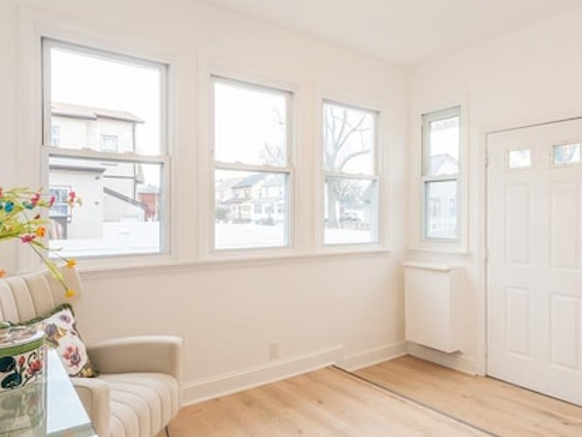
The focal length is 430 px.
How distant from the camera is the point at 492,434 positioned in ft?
7.90

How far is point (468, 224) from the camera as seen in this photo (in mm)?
3488

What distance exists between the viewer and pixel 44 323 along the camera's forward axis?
2232 millimetres

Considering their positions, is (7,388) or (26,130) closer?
(7,388)

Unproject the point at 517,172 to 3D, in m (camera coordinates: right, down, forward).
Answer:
(1.75, -0.35, 3.12)

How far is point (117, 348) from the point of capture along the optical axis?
2376mm

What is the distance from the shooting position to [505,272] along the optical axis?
3.23 meters

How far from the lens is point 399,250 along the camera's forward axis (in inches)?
159

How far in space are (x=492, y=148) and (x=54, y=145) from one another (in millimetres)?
3027

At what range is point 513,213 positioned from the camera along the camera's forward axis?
3163mm

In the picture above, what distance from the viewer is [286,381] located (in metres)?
3.32

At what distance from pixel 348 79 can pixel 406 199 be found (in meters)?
1.26

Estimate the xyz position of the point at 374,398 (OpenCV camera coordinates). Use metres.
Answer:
(0.59, 1.25, 2.98)

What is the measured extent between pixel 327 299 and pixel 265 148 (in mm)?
1338

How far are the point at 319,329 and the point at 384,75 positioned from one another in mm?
2357

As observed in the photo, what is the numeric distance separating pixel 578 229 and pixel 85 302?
126 inches

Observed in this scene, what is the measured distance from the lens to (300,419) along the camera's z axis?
107 inches

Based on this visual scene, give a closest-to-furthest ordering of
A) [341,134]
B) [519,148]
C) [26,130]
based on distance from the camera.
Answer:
[26,130]
[519,148]
[341,134]

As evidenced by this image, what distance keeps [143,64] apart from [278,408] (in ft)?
7.90

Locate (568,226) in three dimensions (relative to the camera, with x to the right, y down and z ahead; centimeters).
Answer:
(197, 6, 283)

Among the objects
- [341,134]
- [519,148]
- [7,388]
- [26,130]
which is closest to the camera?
[7,388]

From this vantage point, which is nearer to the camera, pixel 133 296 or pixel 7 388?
pixel 7 388

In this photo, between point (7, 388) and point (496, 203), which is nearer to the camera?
point (7, 388)
